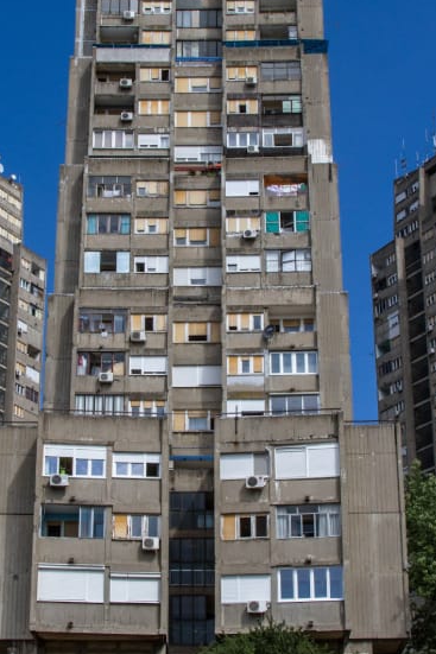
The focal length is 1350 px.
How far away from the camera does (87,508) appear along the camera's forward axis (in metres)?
62.0

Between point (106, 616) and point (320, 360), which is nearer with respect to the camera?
point (106, 616)

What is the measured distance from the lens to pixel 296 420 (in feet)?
208

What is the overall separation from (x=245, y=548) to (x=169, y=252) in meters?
20.8

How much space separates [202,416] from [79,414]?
1036cm

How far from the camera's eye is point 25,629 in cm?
6053

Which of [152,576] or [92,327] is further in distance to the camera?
[92,327]

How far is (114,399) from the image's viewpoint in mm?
72589

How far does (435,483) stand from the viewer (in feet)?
221

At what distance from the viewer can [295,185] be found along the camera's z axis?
7730cm

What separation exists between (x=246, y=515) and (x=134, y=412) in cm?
1242

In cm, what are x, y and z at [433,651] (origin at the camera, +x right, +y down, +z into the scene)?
(1009, 1521, 6354)

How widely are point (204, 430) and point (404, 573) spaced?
15.9 m

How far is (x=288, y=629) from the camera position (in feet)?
191

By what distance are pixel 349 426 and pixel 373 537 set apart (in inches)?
213

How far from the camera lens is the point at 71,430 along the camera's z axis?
6347cm

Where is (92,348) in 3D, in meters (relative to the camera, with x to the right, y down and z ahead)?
(-6.82, 1.16, 72.91)

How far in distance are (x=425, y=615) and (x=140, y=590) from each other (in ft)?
44.8

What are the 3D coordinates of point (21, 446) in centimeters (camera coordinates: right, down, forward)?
(-943, 577, 6483)

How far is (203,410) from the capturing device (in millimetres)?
72954
